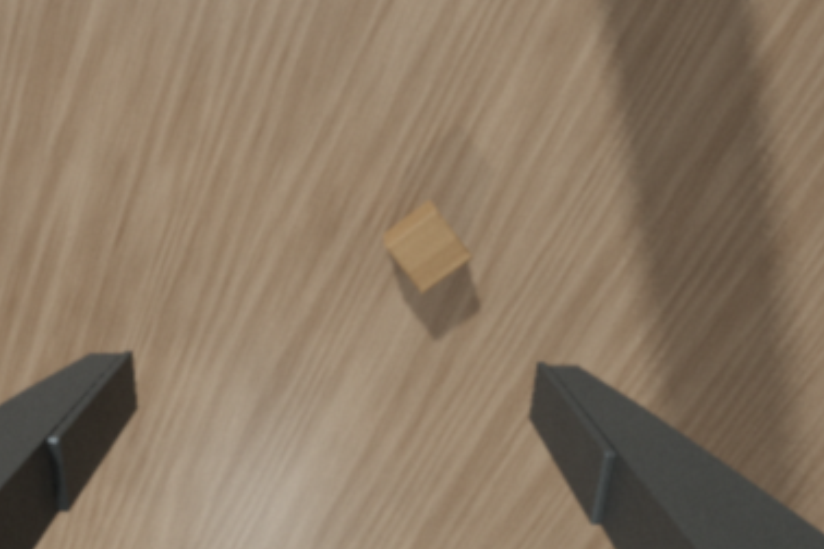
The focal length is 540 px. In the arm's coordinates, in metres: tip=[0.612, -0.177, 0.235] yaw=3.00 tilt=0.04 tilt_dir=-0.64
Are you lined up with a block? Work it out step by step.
Block: at (426, 247)
Where the gripper would land: (349, 232)
Error right in the picture: about 0.033 m
Error up in the picture: about 0.001 m
Picture right, in the arm's axes = (cos(yaw), sin(yaw)) = (cos(3.00), sin(3.00)) = (-0.990, 0.141)
Picture up, in the arm's axes = (-sin(yaw), cos(yaw)) = (-0.141, -0.990)
Move = error right * picture right + error up * picture up = 0.033 * (-0.990, 0.141) + 0.001 * (-0.141, -0.990) = (-0.033, 0.004) m
Goal = tip + move = (0.612, -0.177) + (-0.033, 0.004) = (0.579, -0.173) m
Length of the move = sqrt((-0.033)^2 + 0.004^2) = 0.033 m
Lined up (within 0.02 m)? 0.033 >= 0.02, so no
